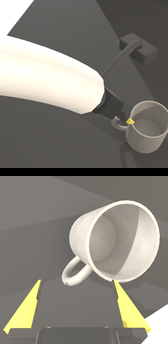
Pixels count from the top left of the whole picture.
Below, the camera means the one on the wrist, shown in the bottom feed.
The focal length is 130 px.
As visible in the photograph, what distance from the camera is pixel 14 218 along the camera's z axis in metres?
0.184

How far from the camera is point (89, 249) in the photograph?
222 mm

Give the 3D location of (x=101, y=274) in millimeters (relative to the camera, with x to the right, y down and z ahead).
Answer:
(17, 14, 138)

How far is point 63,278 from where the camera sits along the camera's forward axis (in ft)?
0.550

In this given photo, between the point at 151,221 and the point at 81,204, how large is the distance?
0.108 m

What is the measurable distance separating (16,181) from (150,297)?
0.313 meters

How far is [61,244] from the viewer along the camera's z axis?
21.1cm

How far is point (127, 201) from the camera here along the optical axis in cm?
12.9

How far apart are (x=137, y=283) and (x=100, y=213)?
19.1 cm

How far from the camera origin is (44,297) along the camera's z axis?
22.2 centimetres

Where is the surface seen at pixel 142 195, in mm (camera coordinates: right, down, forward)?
(100, -110, 232)

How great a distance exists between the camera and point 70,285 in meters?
0.155

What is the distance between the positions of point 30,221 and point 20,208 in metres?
0.021

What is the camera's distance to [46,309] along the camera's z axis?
0.228 m

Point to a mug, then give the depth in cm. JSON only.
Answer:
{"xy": [113, 243], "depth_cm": 23.2}
